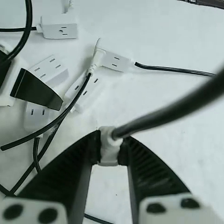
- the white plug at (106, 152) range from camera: 0.123 m
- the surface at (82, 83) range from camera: 0.257 m
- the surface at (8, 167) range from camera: 0.221 m
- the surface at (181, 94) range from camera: 0.287 m
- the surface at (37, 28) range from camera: 0.296 m
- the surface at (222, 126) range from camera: 0.270 m
